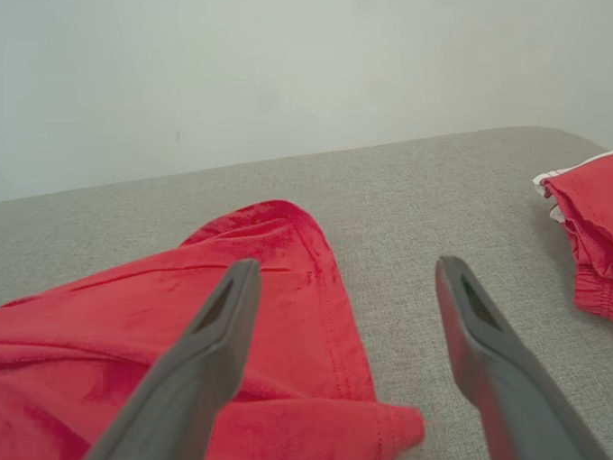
- Give me the depth of pixel <287, 307>. No need to be exact. Answer in a sentence.
- From where the picture was taken, pixel <287, 307> is about 26 cm away.
- Is pixel <113, 139> farther from the camera than pixel <150, 195>? Write 1 for yes and 0 for no.
- 1
- Note to self: check how much farther pixel <377, 57> is from the camera than pixel <253, 418>. No need to be exact. Answer in a sentence.
- The extra depth of pixel <377, 57> over pixel <253, 418> is 41 cm.
